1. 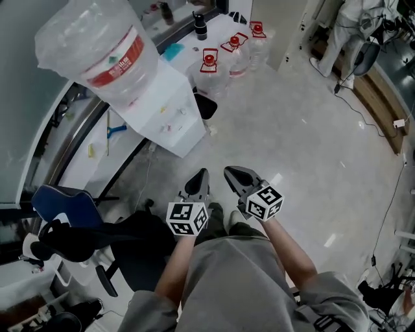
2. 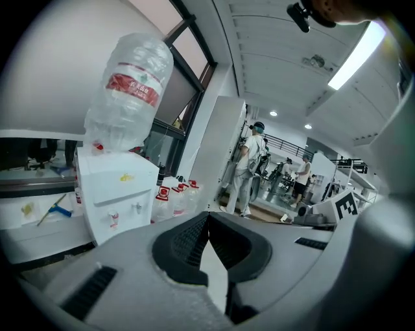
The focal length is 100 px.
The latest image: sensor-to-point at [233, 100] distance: 1.29 m
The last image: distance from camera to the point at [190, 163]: 1.52 m
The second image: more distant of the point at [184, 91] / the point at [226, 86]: The point at [226, 86]
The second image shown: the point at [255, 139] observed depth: 1.52 m
